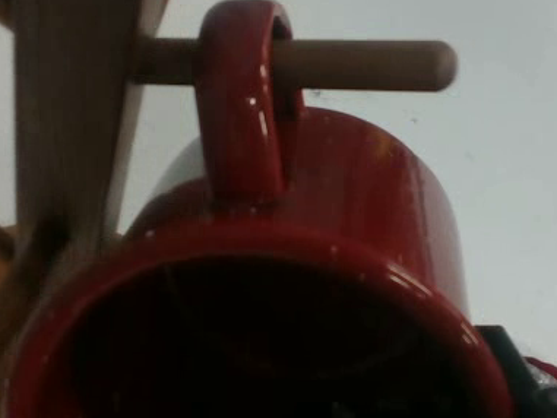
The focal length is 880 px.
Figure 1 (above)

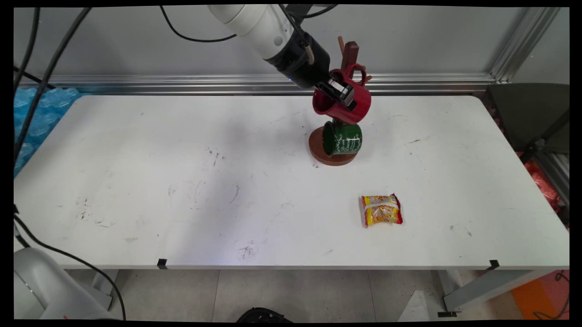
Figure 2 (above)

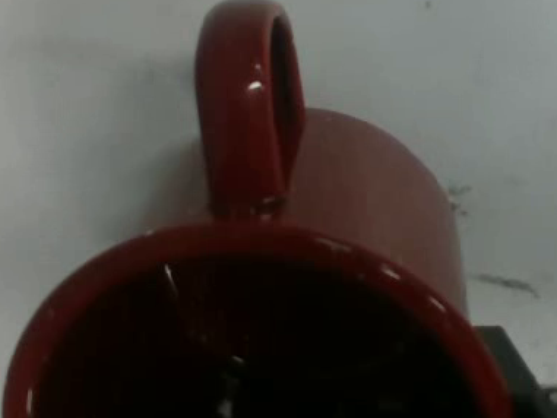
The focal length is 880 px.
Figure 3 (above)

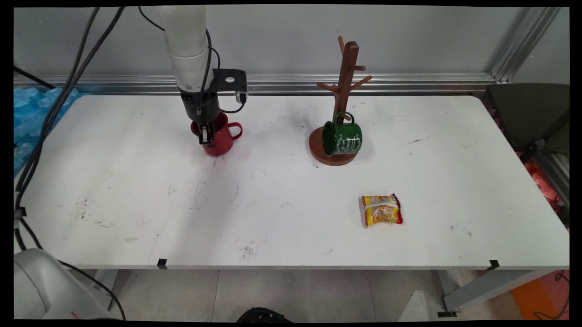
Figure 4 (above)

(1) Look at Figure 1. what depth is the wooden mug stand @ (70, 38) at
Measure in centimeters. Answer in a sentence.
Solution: The z-distance from the camera to the wooden mug stand @ (70, 38) is 16.4 cm.
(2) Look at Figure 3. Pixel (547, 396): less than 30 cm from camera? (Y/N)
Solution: Y
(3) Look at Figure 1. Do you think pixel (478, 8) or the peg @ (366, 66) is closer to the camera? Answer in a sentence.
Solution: Comparing how far pixel (478, 8) and the peg @ (366, 66) are from the camera, the nearer is the peg @ (366, 66).
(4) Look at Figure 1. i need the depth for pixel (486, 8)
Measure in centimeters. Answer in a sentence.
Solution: From where the picture was taken, pixel (486, 8) is about 57.9 cm away.
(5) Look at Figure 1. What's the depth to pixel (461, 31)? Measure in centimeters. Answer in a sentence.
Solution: The estimated depth of pixel (461, 31) from the camera is 56.5 cm.
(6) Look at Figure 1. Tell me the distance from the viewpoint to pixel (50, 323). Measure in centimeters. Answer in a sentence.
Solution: The estimated depth of pixel (50, 323) from the camera is 13.4 cm.
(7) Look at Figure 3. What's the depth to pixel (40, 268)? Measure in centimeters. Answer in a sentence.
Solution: The estimated depth of pixel (40, 268) from the camera is 26.2 cm.
